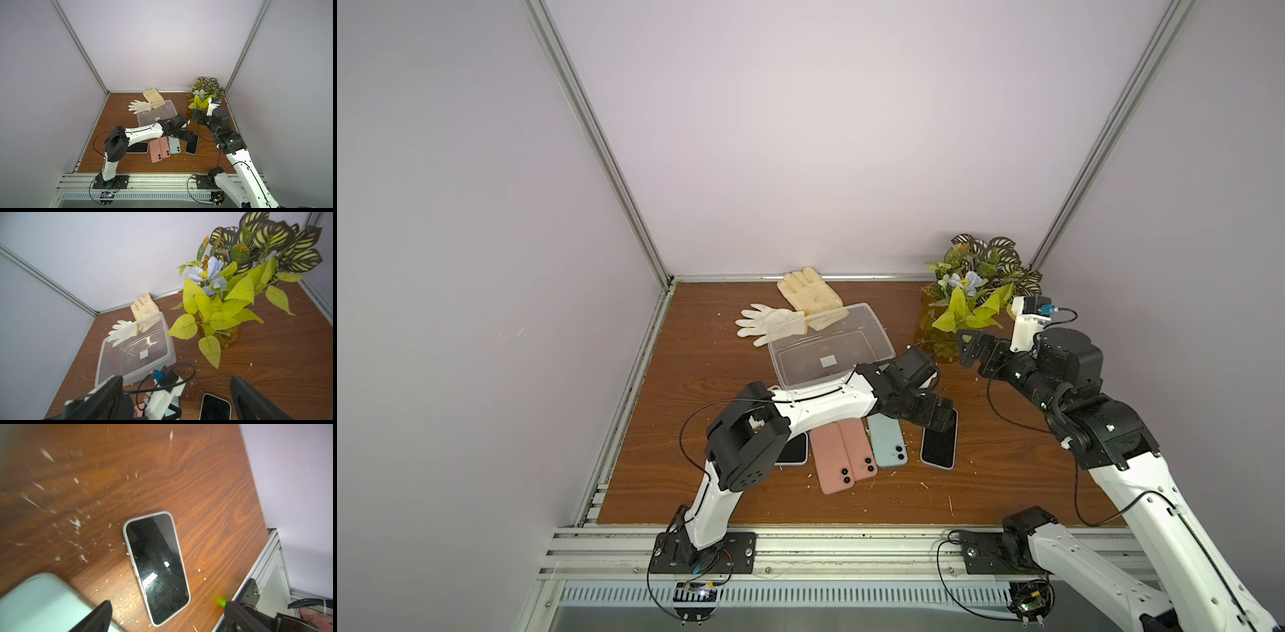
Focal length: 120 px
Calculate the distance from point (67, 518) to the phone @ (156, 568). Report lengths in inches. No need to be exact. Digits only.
5
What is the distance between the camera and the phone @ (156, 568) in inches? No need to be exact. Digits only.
7
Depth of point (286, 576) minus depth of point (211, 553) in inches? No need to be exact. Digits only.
8
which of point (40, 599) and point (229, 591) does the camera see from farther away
point (229, 591)
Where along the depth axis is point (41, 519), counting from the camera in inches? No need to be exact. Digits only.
5
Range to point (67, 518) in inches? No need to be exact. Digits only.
5
